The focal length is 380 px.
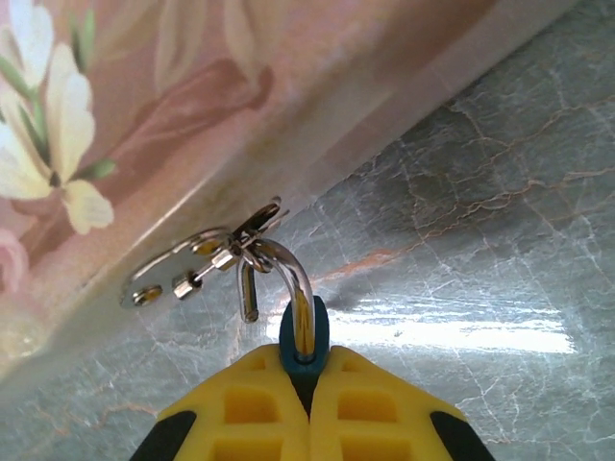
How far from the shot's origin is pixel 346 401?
0.071 meters

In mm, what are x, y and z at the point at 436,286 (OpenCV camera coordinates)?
(45, 21, 134)

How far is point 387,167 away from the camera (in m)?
0.130

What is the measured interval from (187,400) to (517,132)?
11.5 cm

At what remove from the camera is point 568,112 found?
4.29 inches

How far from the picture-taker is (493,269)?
0.126 meters

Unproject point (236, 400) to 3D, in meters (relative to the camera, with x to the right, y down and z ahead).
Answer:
(-0.014, 0.033, 0.071)

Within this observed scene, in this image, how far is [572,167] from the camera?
112mm

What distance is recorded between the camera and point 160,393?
19.5 cm

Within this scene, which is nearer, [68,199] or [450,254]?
[68,199]

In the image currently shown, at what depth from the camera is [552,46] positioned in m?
0.107

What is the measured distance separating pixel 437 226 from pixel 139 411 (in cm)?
18.6

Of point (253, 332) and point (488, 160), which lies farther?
point (253, 332)

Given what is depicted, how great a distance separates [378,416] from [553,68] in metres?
0.106

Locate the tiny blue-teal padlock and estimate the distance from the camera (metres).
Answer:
(288, 344), 0.082 metres

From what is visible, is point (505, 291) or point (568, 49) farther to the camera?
point (505, 291)

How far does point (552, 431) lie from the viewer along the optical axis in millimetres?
133
